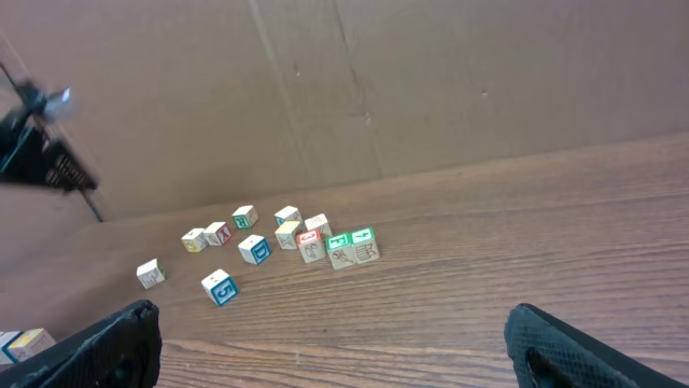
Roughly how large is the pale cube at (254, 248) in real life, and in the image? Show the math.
Physical span ≈ 4.2 cm
Opposite edges: (243, 258), (266, 240)
Span in the image = √((266 − 243)² + (258 − 240)²) = 29 px
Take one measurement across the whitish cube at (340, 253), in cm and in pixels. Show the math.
Physical span ≈ 4.0 cm
Opposite edges: (337, 236), (343, 267)
Span in the image = √((343 − 337)² + (267 − 236)²) = 32 px
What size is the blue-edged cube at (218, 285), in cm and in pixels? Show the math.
Physical span ≈ 4.0 cm
Opposite edges: (211, 275), (229, 300)
Span in the image = √((229 − 211)² + (300 − 275)²) = 31 px
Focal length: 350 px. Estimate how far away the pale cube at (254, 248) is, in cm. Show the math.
Distance from the camera = focal length × physical span / span in the image = 350 × 4.2 / 29 = 50.7 cm
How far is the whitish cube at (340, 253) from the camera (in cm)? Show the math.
Distance from the camera = focal length × physical span / span in the image = 350 × 4.0 / 32 = 43.8 cm
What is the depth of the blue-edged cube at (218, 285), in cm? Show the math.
Distance from the camera = focal length × physical span / span in the image = 350 × 4.0 / 31 = 45.2 cm
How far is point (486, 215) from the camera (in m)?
0.447
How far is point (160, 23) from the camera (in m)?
0.646
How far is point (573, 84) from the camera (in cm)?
49.8
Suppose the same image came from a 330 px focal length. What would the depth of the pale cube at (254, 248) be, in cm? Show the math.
Distance from the camera = focal length × physical span / span in the image = 330 × 4.2 / 29 = 47.8 cm
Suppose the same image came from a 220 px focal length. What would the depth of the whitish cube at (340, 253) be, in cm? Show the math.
Distance from the camera = focal length × physical span / span in the image = 220 × 4.0 / 32 = 27.5 cm
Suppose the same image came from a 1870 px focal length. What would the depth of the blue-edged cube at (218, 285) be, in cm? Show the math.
Distance from the camera = focal length × physical span / span in the image = 1870 × 4.0 / 31 = 241.3 cm
